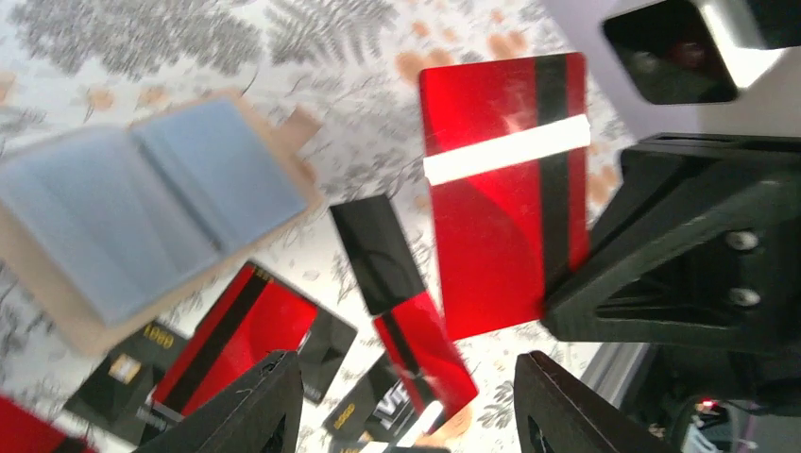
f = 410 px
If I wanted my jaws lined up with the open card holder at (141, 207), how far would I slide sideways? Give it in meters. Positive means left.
0.150
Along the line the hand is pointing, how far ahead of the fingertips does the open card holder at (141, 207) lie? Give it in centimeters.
13.6
